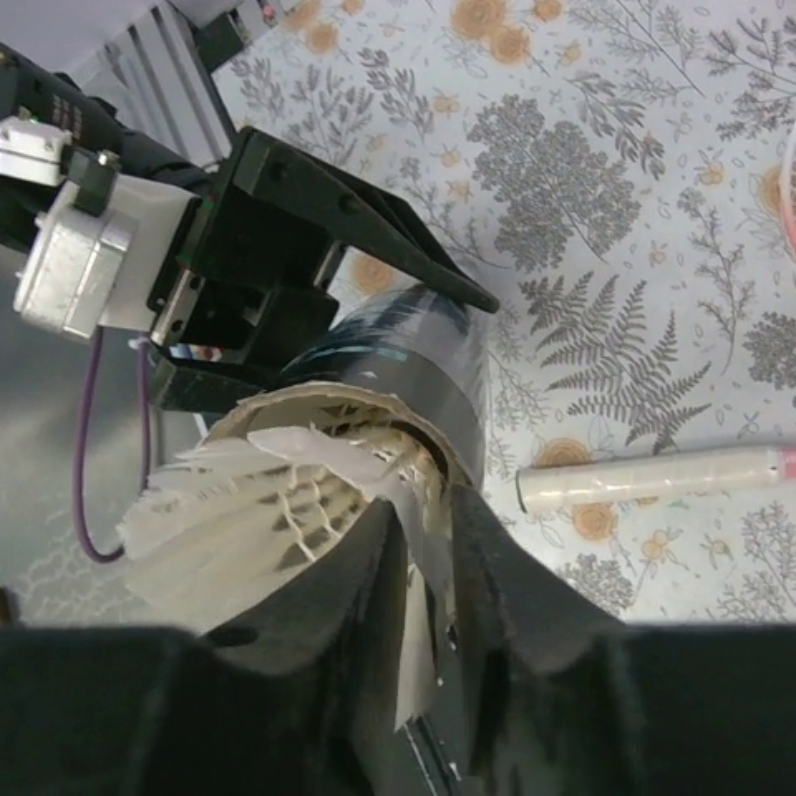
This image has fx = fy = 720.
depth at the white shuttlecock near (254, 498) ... 15.1 centimeters
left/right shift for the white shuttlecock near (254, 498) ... 3.7 centimeters left
